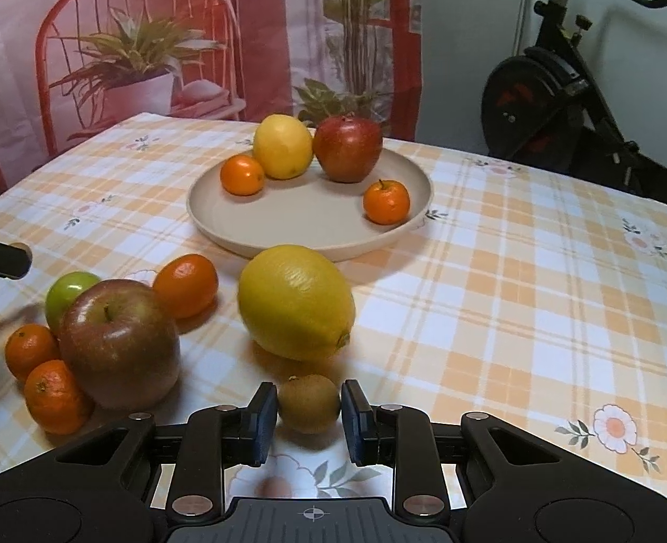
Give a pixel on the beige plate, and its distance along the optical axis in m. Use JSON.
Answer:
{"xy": [306, 217], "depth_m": 0.306}

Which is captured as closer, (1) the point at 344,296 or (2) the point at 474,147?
(1) the point at 344,296

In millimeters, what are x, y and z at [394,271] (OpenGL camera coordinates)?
(40, 0, -259)

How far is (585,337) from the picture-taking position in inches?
8.15

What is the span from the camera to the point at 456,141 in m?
1.490

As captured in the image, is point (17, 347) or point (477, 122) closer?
point (17, 347)

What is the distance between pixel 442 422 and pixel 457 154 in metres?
0.339

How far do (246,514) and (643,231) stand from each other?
0.429 meters

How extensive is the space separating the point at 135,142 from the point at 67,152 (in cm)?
13.7

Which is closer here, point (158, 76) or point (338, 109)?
point (158, 76)

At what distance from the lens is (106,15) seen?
1.675 feet

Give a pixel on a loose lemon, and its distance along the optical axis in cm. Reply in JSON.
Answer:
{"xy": [297, 301], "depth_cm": 14.8}

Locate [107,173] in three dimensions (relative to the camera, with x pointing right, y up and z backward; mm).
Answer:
(-275, 126, -415)

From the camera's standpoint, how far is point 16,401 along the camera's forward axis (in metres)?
0.170

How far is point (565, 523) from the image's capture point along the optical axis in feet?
0.148

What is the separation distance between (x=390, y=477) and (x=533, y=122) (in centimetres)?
128.8

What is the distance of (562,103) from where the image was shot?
0.959 m

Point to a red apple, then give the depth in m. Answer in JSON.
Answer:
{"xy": [347, 148], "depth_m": 0.315}

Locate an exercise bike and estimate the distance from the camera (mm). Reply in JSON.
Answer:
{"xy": [590, 104], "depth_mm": 894}

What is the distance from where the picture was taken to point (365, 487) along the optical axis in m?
0.148

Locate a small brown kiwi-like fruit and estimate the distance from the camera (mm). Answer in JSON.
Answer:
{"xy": [309, 403], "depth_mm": 133}

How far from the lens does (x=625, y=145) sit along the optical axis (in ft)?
2.280

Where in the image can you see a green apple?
(69, 291)
